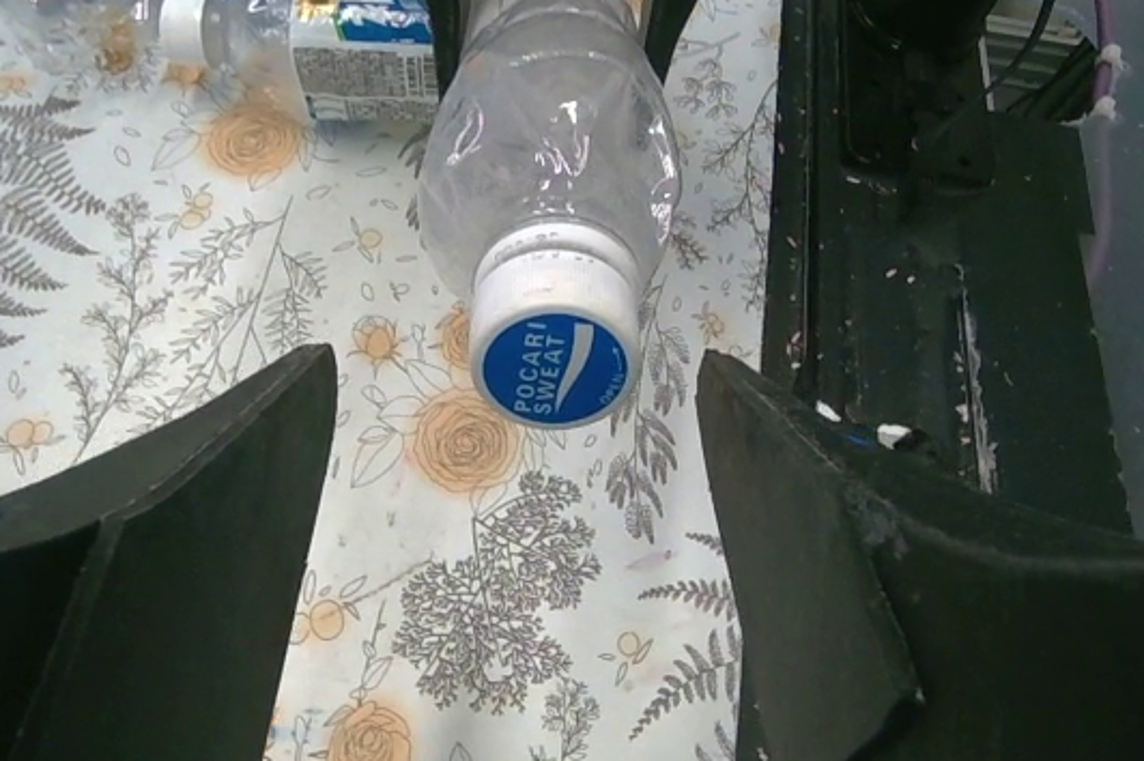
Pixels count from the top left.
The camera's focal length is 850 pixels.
If you set aside whichever of the labelled bottle located at (330, 24) and the white bottle cap located at (553, 312) is farther from the camera, is the white bottle cap located at (553, 312) what remains?
yes

Sorting detections by x ascending, would the labelled bottle located at (330, 24) come before or after an object sitting exactly at the image centre?
before

If the white bottle cap located at (553, 312) slides left in the image, does the sideways gap between it and the labelled bottle located at (330, 24) get smaller?
yes

Assuming identical actual sizes, which would cover fewer pixels: the white bottle cap located at (553, 312) or the labelled bottle located at (330, 24)?
the labelled bottle

